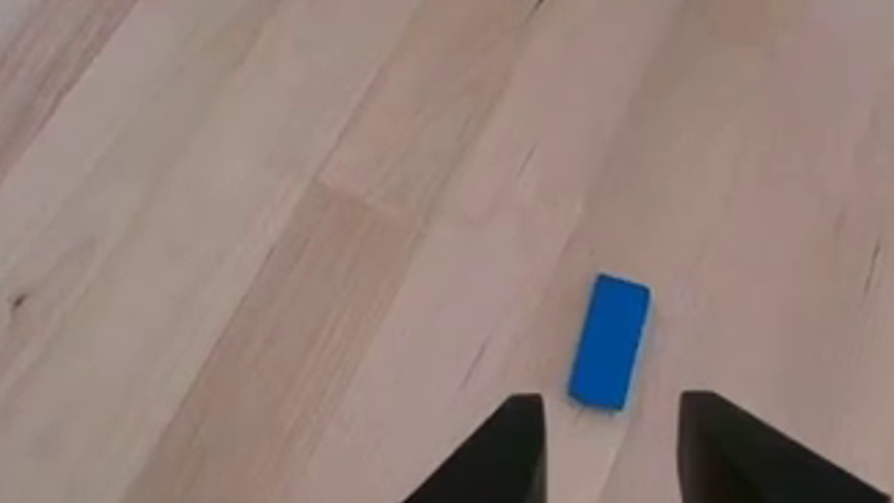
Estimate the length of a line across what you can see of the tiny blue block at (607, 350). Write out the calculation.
Actual size ~ 5.0 cm
Edges: (594, 407), (625, 279)
Size in the image = sqrt((625 - 594)**2 + (407 - 279)**2) = 132 px
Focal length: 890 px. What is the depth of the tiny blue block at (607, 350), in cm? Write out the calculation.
Distance = focal length * actual size / size in the image = 890 * 5.0 / 132 = 33.7 cm
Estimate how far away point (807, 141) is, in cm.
36.6
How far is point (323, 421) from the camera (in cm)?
30.1
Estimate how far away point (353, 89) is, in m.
0.344
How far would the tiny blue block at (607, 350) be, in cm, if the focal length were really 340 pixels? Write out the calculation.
Distance = focal length * actual size / size in the image = 340 * 5.0 / 132 = 12.9 cm
